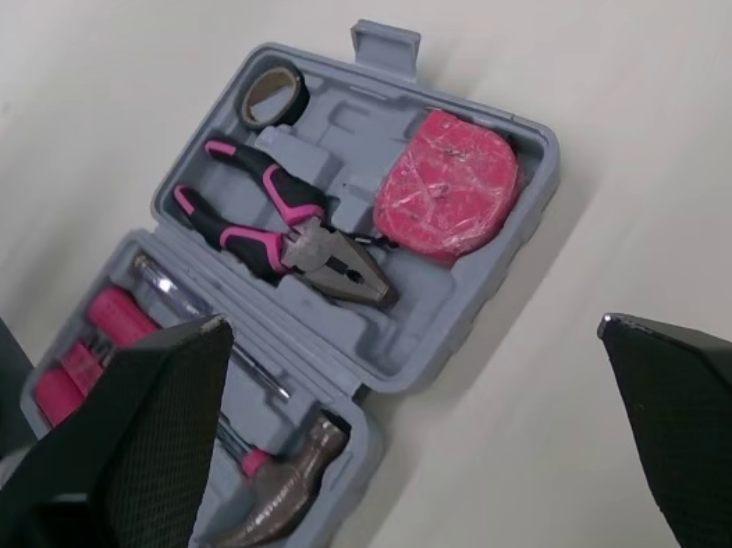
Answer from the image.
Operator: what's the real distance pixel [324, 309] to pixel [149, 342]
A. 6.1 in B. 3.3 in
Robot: A. 6.1 in
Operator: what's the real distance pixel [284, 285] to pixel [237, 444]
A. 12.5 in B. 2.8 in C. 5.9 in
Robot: B. 2.8 in
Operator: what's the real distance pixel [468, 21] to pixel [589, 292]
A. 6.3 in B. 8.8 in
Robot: A. 6.3 in
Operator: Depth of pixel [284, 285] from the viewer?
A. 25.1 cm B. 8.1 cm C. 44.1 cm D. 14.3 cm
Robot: A. 25.1 cm
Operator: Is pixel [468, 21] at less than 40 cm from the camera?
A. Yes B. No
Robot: A. Yes
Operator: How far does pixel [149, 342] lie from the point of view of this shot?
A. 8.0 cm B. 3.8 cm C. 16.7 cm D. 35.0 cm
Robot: A. 8.0 cm
